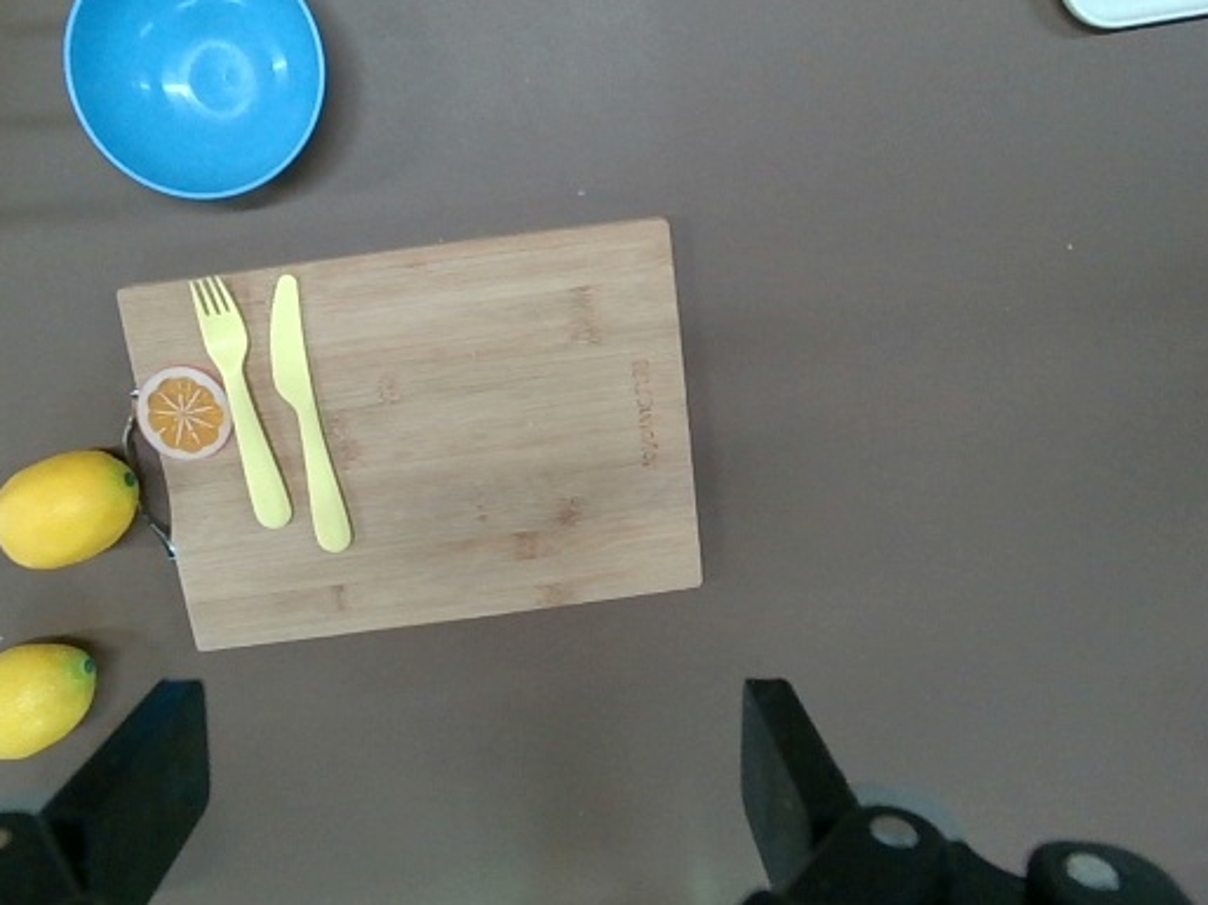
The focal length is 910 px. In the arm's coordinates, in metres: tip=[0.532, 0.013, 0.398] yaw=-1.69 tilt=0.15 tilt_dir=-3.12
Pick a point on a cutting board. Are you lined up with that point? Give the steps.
Cutting board: at (497, 379)
Where the gripper would land: (502, 307)
Gap right in the picture ≈ -0.004 m
Gap up in the picture ≈ -0.044 m
Picture right, in the arm's axes = (cos(yaw), sin(yaw)) = (cos(-1.69), sin(-1.69)) = (-0.119, -0.993)
Picture up, in the arm's axes = (-sin(yaw), cos(yaw)) = (0.993, -0.119)
Move = gap right × picture right + gap up × picture up = -0.004 × (-0.119, -0.993) + (-0.044) × (0.993, -0.119) = (-0.043, 0.009) m
New position = tip + move = (0.532, 0.013) + (-0.043, 0.009) = (0.489, 0.022) m
Distance to move = √((-0.043)² + 0.009²) = 0.044 m
Lined up (within 0.02 m)? 0.044 ≥ 0.02, so no
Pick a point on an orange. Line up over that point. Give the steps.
Orange: at (184, 417)
Where the gripper would land: (502, 307)
Gap right in the picture ≈ -0.193 m
Gap up in the picture ≈ -0.061 m
Picture right, in the arm's axes = (cos(yaw), sin(yaw)) = (cos(-1.69), sin(-1.69)) = (-0.119, -0.993)
Picture up, in the arm's axes = (-sin(yaw), cos(yaw)) = (0.993, -0.119)
Move = gap right × picture right + gap up × picture up = -0.193 × (-0.119, -0.993) + (-0.061) × (0.993, -0.119) = (-0.038, 0.199) m
New position = tip + move = (0.532, 0.013) + (-0.038, 0.199) = (0.494, 0.212) m
Distance to move = √((-0.038)² + 0.199²) = 0.203 m
Lined up to begin with (within 0.02 m)? 0.203 ≥ 0.02, so no
